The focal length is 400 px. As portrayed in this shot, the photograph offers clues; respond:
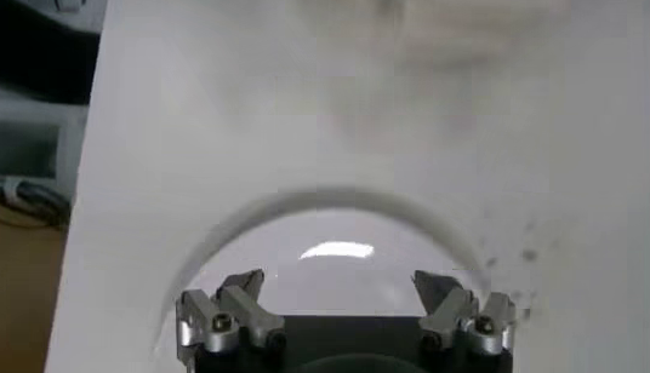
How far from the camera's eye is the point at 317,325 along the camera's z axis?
16.3 centimetres

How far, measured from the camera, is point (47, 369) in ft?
1.146

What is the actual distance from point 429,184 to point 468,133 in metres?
0.068

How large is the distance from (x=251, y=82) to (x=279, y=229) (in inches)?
5.90

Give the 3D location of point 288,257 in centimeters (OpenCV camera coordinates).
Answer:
(-3.4, 6.5, 37.1)

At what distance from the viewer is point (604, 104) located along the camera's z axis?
1.406ft

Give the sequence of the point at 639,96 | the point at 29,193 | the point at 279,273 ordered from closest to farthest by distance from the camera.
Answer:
1. the point at 279,273
2. the point at 639,96
3. the point at 29,193

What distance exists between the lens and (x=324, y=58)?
408 mm

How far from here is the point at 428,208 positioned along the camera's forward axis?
15.77 inches

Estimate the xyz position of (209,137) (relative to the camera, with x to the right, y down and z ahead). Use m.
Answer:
(-0.113, -0.048, 0.390)

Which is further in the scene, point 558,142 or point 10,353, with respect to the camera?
point 10,353

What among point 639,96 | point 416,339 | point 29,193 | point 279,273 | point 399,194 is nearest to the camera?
point 416,339

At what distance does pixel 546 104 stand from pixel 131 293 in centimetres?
45.4

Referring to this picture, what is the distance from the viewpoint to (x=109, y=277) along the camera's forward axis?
365mm

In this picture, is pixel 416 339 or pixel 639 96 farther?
pixel 639 96

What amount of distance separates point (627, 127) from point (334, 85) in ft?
1.037

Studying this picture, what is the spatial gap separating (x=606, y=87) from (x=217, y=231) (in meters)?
0.434

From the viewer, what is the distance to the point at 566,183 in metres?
0.415

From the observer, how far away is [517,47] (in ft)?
1.403

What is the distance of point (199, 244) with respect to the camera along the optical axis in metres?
0.377

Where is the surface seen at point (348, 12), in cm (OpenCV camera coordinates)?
(2.0, -14.8, 34.3)

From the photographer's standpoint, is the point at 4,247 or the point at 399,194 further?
the point at 4,247

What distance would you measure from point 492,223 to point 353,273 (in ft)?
0.496
